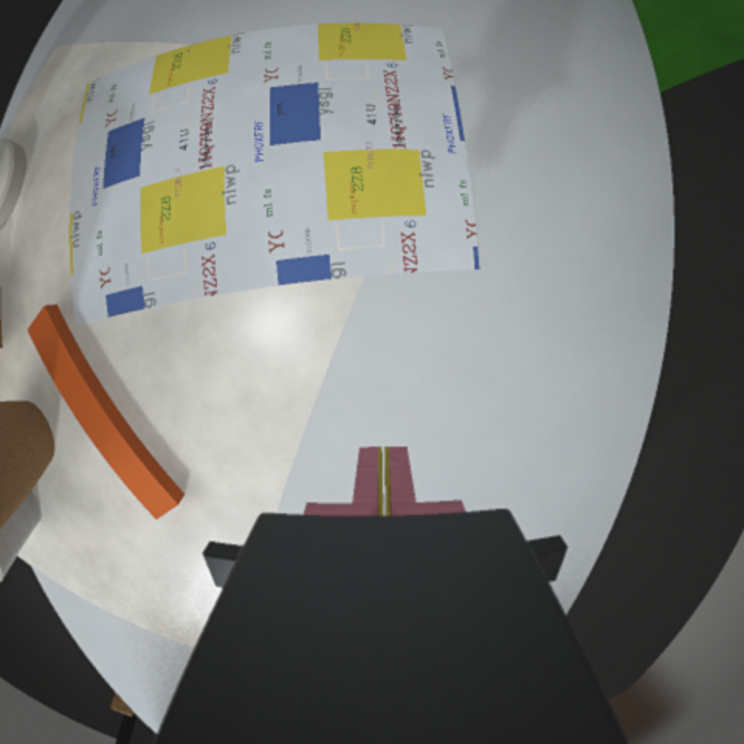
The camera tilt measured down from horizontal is 76°.
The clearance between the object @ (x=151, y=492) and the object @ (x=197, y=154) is 0.007 m.
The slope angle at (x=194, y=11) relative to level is 0°.
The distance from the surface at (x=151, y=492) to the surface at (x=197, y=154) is 0.238 m.
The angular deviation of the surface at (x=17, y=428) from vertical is 11°.
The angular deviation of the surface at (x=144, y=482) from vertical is 89°.
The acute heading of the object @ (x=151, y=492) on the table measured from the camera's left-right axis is 57°.
